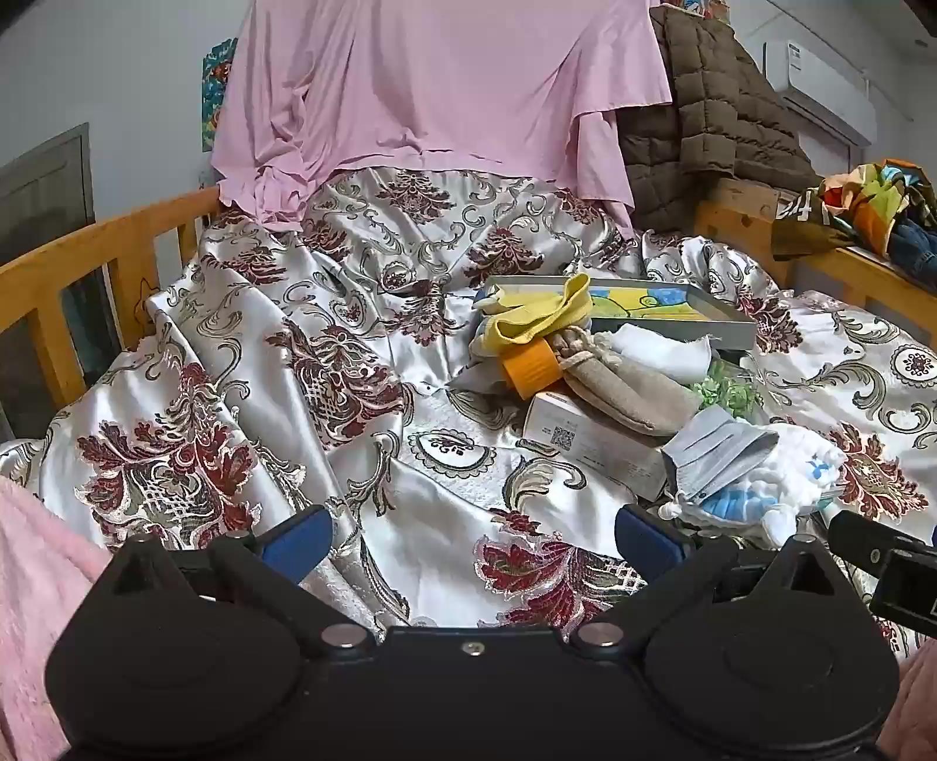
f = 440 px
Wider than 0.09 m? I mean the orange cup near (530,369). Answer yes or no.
no
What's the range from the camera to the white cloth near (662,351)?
I'd say 39 cm.
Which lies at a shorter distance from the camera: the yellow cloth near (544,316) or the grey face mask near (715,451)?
Pretty sure it's the grey face mask.
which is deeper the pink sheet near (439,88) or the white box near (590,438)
That would be the pink sheet.
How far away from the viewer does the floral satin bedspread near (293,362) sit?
Somewhere near 34 cm.
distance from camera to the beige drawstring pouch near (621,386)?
It's about 33 cm away.
